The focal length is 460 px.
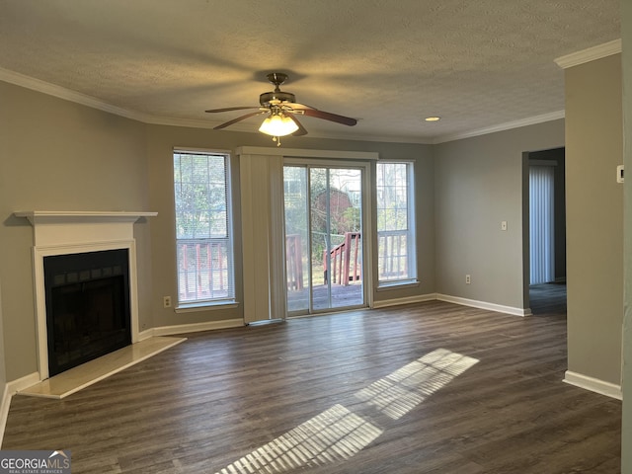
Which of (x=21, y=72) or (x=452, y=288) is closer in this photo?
(x=21, y=72)

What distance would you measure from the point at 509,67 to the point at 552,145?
87.1 inches

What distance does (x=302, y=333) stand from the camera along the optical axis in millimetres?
5203

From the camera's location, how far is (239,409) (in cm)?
314

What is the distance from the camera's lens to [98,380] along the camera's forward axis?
373 centimetres

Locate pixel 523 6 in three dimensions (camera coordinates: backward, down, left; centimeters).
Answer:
(-251, -127, -115)

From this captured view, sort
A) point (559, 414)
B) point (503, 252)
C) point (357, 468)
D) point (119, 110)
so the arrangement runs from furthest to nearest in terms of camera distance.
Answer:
point (503, 252)
point (119, 110)
point (559, 414)
point (357, 468)

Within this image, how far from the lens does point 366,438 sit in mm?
2697

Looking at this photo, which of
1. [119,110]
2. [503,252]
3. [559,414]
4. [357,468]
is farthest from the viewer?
[503,252]

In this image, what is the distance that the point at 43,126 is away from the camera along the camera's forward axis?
3832mm

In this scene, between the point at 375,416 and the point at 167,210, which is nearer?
the point at 375,416

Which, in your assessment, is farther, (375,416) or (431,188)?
(431,188)

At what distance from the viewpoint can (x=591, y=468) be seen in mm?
2344

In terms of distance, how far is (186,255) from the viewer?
5.39 metres

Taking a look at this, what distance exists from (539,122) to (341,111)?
8.10 feet

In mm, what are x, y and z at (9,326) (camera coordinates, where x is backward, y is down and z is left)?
(-3500, 687, 2357)

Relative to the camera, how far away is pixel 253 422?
2945 millimetres

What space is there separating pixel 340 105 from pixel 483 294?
3.43 m

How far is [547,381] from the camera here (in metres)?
3.55

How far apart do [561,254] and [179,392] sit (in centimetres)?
781

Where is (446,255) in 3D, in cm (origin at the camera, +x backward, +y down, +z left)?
(-689, 28, -198)

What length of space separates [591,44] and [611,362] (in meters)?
2.21

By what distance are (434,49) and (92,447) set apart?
3.32 metres
